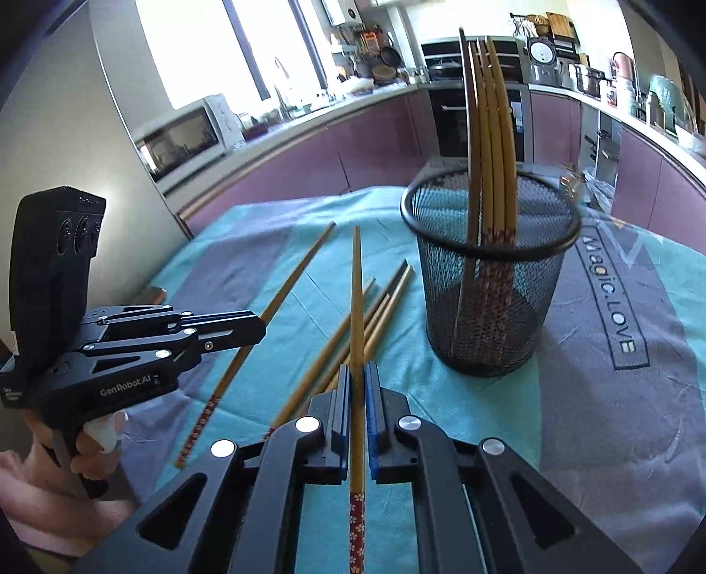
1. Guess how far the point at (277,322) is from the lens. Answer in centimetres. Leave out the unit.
22.4
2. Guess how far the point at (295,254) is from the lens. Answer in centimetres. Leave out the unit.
28.6
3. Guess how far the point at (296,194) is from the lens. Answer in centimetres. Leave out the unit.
86.0
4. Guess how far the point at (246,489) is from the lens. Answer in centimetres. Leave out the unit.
6.2
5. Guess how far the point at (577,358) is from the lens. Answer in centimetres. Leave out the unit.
12.7
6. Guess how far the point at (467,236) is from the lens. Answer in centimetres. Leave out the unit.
13.3
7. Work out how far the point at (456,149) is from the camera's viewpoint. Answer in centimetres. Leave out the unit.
186.4
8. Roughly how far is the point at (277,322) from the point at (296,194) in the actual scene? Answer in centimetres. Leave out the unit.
76.1
